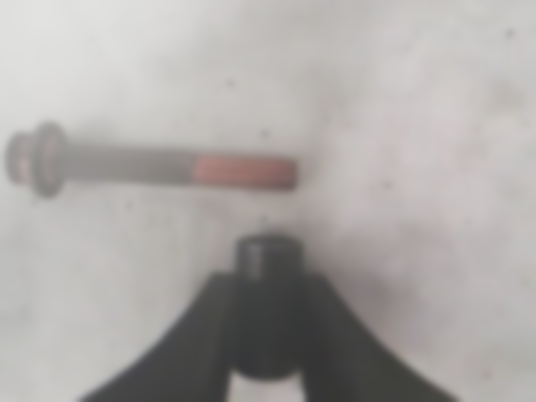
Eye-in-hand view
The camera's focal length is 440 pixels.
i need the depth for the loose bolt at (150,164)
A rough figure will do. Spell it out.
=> twelve centimetres
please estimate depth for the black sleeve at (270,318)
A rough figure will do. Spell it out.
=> eleven centimetres
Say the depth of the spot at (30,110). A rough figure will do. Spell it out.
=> thirteen centimetres
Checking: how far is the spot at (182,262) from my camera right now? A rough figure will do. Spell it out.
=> thirteen centimetres
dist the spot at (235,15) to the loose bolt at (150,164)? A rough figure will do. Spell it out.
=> five centimetres
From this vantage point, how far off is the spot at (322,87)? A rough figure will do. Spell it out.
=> twelve centimetres
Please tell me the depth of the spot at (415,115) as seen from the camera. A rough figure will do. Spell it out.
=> twelve centimetres
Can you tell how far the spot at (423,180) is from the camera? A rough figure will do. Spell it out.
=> twelve centimetres
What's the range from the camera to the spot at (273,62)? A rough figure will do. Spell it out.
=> twelve centimetres
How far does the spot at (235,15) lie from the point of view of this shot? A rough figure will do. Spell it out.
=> twelve centimetres
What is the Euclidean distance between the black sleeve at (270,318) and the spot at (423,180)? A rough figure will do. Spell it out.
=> six centimetres
